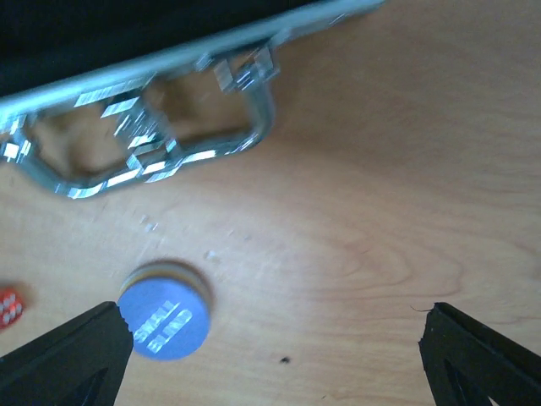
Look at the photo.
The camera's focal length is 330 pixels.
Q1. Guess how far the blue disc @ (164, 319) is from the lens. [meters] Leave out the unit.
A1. 0.163

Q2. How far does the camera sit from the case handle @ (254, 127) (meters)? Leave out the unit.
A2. 0.139

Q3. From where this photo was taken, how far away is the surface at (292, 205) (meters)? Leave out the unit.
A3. 0.162

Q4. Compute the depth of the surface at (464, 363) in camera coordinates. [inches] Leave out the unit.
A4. 2.8

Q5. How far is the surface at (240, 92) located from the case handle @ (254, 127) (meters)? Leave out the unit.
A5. 0.020

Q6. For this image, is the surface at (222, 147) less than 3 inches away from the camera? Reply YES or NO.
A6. NO.

